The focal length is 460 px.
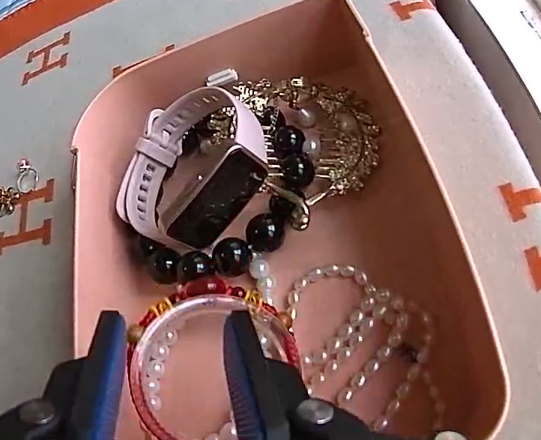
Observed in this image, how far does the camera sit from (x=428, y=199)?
14.6 cm

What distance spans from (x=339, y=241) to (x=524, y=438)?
0.10m

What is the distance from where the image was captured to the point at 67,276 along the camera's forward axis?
21.3 cm

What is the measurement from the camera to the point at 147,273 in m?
0.19

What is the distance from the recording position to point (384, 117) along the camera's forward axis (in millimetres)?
186

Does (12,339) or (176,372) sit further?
(12,339)

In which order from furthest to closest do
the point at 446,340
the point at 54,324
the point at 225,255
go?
the point at 54,324 → the point at 225,255 → the point at 446,340

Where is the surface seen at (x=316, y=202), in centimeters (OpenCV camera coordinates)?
(1.9, -0.7, 18.8)

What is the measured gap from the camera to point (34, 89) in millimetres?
298

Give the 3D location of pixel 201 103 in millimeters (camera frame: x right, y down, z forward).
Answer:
(-29, -50, 191)

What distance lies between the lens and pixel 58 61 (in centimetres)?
30.4

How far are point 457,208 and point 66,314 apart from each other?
18.3 cm

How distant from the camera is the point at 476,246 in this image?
0.16m

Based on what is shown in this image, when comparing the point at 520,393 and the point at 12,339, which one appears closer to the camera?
the point at 520,393

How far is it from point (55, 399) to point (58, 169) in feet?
0.67

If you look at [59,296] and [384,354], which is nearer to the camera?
[384,354]

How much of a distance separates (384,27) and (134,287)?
0.590 feet

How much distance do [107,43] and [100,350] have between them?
26.3 centimetres

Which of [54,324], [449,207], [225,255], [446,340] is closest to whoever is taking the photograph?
[449,207]

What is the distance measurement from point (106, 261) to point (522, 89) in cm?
65.1

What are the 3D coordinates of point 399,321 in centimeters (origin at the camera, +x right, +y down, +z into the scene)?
(4.5, 3.4, 15.1)

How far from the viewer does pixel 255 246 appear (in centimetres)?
17.3

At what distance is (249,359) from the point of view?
0.328 feet
